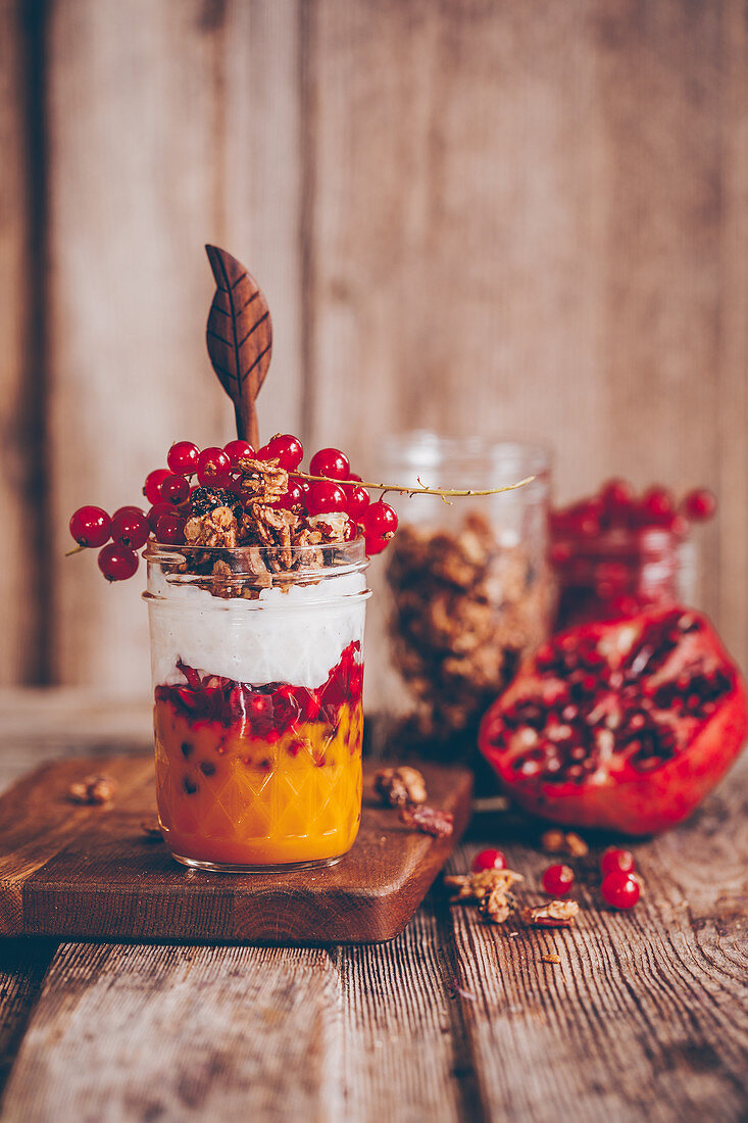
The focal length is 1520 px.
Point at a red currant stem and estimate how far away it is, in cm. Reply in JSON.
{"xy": [416, 490], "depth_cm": 42.9}
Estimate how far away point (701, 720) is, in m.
0.525
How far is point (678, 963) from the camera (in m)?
0.432
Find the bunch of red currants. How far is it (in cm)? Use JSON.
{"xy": [227, 476], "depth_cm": 43.7}
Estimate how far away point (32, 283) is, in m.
0.691
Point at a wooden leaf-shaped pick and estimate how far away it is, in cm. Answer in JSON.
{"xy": [239, 338], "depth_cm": 46.3}
